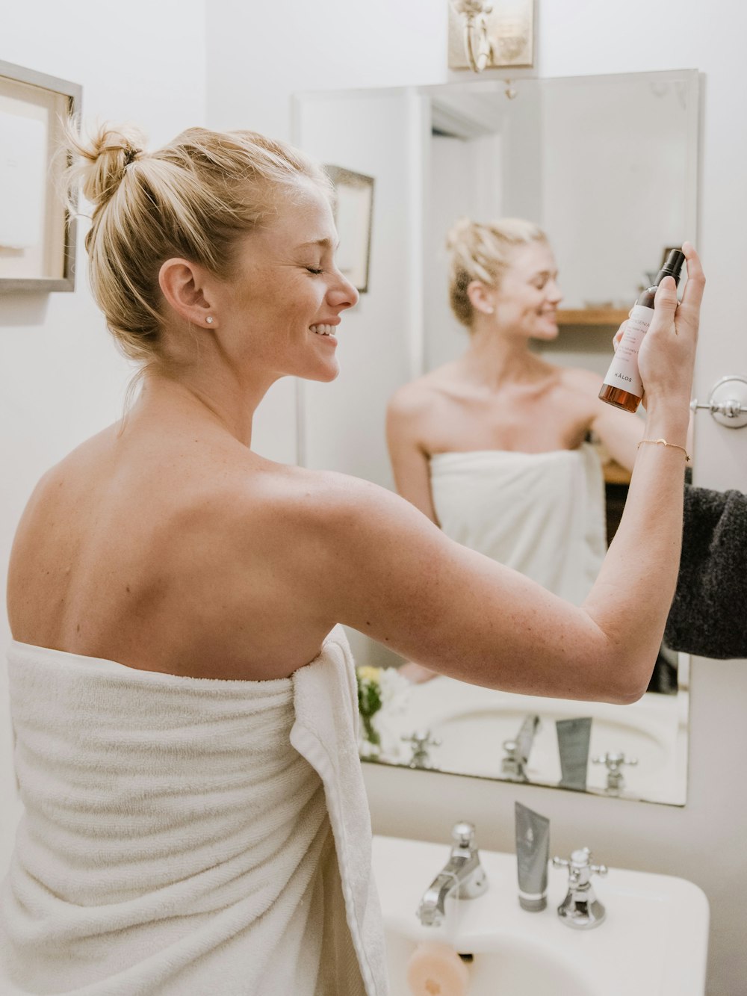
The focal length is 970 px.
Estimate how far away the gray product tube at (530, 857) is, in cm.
133.1
